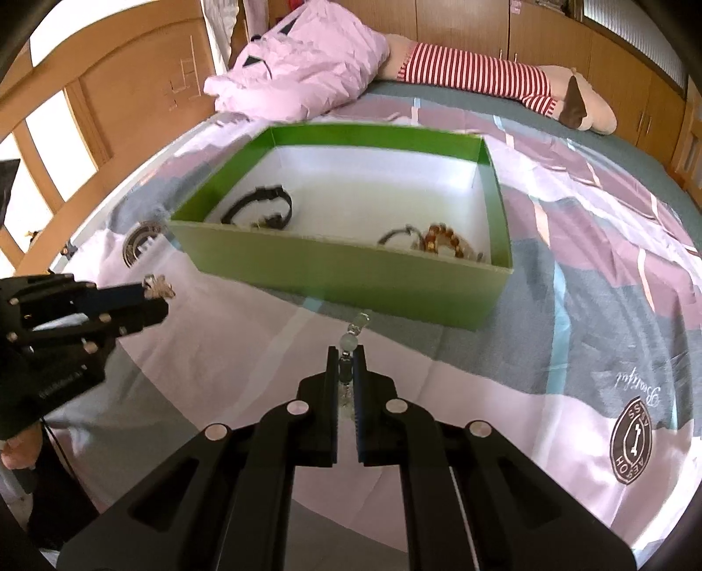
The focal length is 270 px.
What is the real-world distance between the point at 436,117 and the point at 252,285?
1.557 ft

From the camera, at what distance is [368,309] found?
20.9cm

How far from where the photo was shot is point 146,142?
17.09 inches

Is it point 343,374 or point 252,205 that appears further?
point 252,205

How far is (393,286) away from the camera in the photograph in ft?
0.575

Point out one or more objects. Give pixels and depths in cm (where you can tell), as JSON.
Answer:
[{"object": "green box", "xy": [329, 268], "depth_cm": 18.1}, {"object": "brooch", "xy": [159, 286], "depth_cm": 13.4}, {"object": "black strap", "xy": [263, 206], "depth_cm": 30.0}, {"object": "amber bead bracelet", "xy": [443, 240]}, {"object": "clear bead bracelet", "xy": [353, 333]}, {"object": "patterned bedsheet", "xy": [570, 351], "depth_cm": 15.0}]

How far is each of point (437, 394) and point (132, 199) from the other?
0.606 metres

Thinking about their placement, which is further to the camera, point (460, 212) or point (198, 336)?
point (460, 212)

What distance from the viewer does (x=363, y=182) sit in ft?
1.027

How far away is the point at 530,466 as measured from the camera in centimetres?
4.6

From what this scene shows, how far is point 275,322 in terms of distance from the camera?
21.0 cm

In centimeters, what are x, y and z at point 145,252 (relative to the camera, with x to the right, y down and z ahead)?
(-24.5, -4.0, 25.9)

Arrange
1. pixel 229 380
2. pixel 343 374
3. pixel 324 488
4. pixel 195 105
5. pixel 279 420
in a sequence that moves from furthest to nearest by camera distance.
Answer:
pixel 195 105, pixel 229 380, pixel 324 488, pixel 343 374, pixel 279 420

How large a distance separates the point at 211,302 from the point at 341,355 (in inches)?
6.50

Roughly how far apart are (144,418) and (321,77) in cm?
69.3

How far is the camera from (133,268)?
24.7 centimetres

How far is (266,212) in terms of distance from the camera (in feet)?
0.967

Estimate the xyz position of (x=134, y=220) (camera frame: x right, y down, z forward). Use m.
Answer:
(-0.364, -0.110, 0.343)
